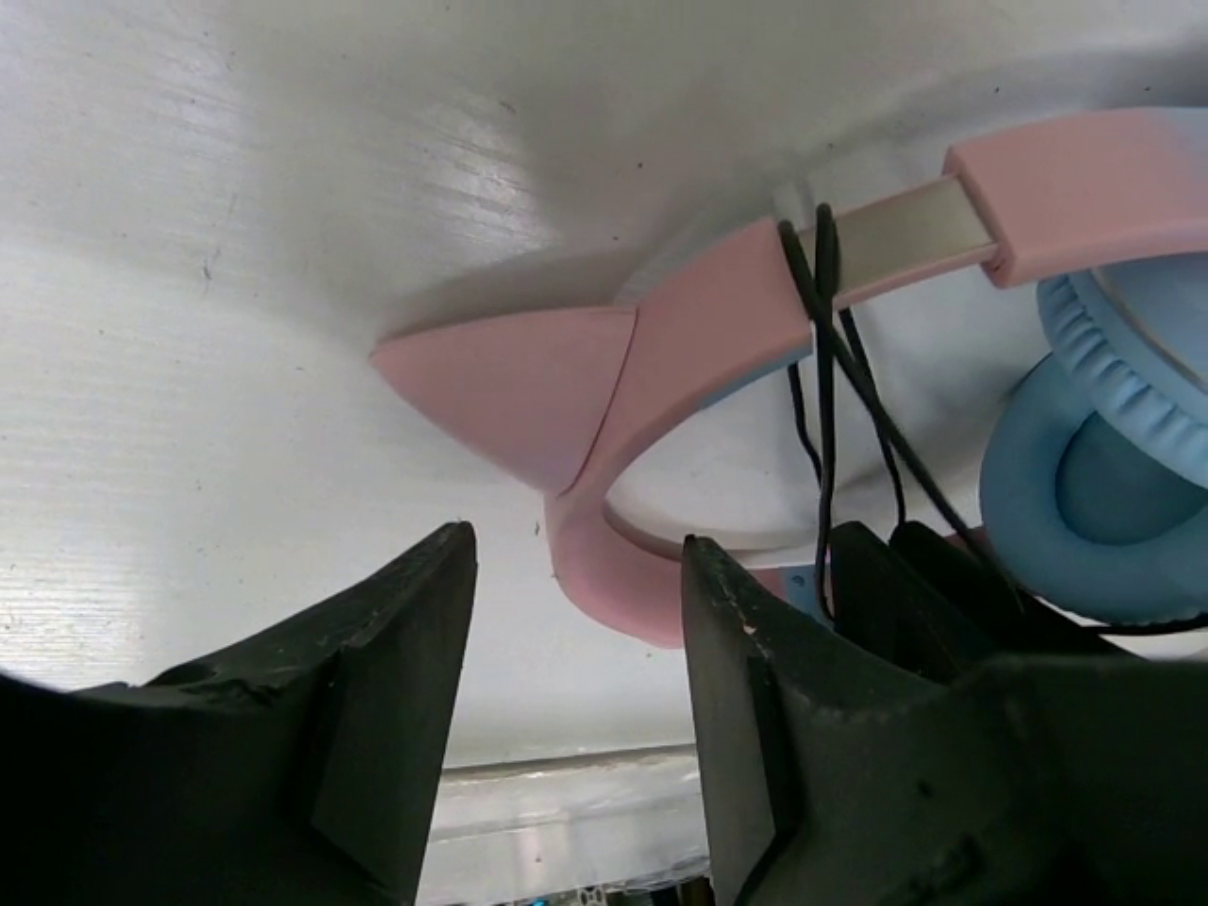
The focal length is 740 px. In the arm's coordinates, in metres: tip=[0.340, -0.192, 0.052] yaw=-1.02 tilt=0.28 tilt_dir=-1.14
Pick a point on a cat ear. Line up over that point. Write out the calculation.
Cat ear: at (518, 385)
Spot straight below the gripper: (552, 467)
Offset right in the image: about -0.004 m
Offset up in the image: about 0.020 m
Image right, in the arm's axes = (cos(yaw), sin(yaw)) = (cos(-1.02), sin(-1.02)) = (0.523, -0.852)
Image up, in the arm's axes = (-sin(yaw), cos(yaw)) = (0.852, 0.523)
Move = offset right * image right + offset up * image up = -0.004 * (0.523, -0.852) + 0.020 * (0.852, 0.523) = (0.015, 0.014) m
New position = tip + move = (0.340, -0.192) + (0.015, 0.014) = (0.355, -0.178) m
Length of the move = sqrt(0.015^2 + 0.014^2) = 0.021 m
Lined up before the move (within 0.02 m)? 0.021 >= 0.02, so no
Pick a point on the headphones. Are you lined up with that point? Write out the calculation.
Headphones: at (1088, 202)
Spot straight below the gripper: (552, 467)
Offset right in the image: about 0.083 m
Offset up in the image: about 0.064 m
Image right, in the arm's axes = (cos(yaw), sin(yaw)) = (cos(-1.02), sin(-1.02)) = (0.523, -0.852)
Image up, in the arm's axes = (-sin(yaw), cos(yaw)) = (0.852, 0.523)
Move = offset right * image right + offset up * image up = 0.083 * (0.523, -0.852) + 0.064 * (0.852, 0.523) = (0.098, -0.037) m
New position = tip + move = (0.340, -0.192) + (0.098, -0.037) = (0.438, -0.229) m
Length of the move = sqrt(0.098^2 + (-0.037)^2) = 0.105 m
Lined up (within 0.02 m)? 0.105 >= 0.02, so no
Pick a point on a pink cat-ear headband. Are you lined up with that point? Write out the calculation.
Pink cat-ear headband: at (559, 395)
Spot straight below the gripper: (552, 467)
Offset right in the image: about 0.003 m
Offset up in the image: about 0.019 m
Image right, in the arm's axes = (cos(yaw), sin(yaw)) = (cos(-1.02), sin(-1.02)) = (0.523, -0.852)
Image up, in the arm's axes = (-sin(yaw), cos(yaw)) = (0.852, 0.523)
Move = offset right * image right + offset up * image up = 0.003 * (0.523, -0.852) + 0.019 * (0.852, 0.523) = (0.018, 0.007) m
New position = tip + move = (0.340, -0.192) + (0.018, 0.007) = (0.358, -0.185) m
Length of the move = sqrt(0.018^2 + 0.007^2) = 0.019 m
Lined up (within 0.02 m)? 0.019 < 0.02, so yes
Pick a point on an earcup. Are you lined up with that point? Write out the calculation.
Earcup: at (1142, 580)
Spot straight below the gripper: (552, 467)
Offset right in the image: about 0.131 m
Offset up in the image: about -0.027 m
Image right, in the arm's axes = (cos(yaw), sin(yaw)) = (cos(-1.02), sin(-1.02)) = (0.523, -0.852)
Image up, in the arm's axes = (-sin(yaw), cos(yaw)) = (0.852, 0.523)
Move = offset right * image right + offset up * image up = 0.131 * (0.523, -0.852) + (-0.027) * (0.852, 0.523) = (0.046, -0.126) m
New position = tip + move = (0.340, -0.192) + (0.046, -0.126) = (0.386, -0.318) m
Length of the move = sqrt(0.046^2 + (-0.126)^2) = 0.134 m
Lined up (within 0.02 m)? 0.134 >= 0.02, so no
